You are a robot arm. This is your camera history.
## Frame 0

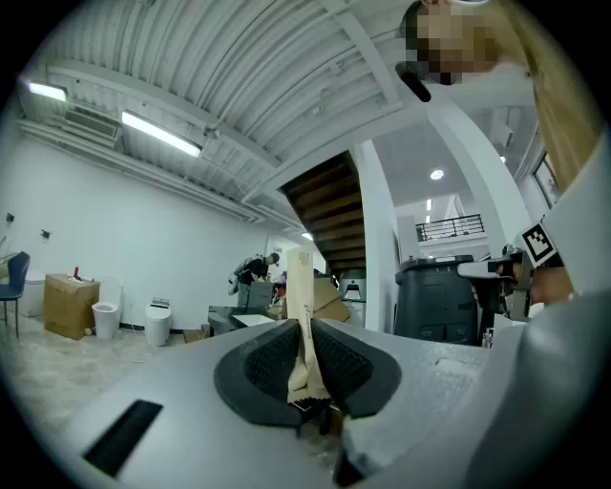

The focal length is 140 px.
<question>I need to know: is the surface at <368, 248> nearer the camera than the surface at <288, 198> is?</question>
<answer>yes</answer>
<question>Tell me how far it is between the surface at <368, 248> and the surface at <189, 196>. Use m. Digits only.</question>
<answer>3.19</answer>
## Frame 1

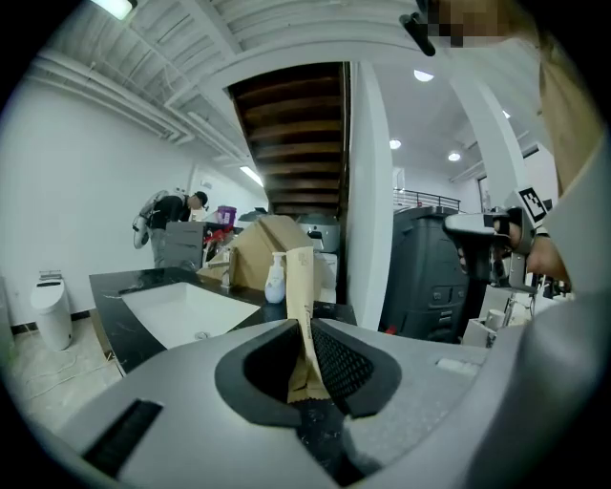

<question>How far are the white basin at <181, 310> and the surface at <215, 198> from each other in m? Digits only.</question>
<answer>3.19</answer>
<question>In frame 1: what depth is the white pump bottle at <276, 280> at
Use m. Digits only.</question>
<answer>0.46</answer>
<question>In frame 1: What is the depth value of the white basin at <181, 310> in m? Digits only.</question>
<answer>0.41</answer>
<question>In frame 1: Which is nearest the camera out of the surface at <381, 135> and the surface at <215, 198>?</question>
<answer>surface at <381, 135></answer>
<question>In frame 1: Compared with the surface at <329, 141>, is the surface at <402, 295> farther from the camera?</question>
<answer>no</answer>
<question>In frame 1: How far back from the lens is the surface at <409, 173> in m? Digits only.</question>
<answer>6.05</answer>
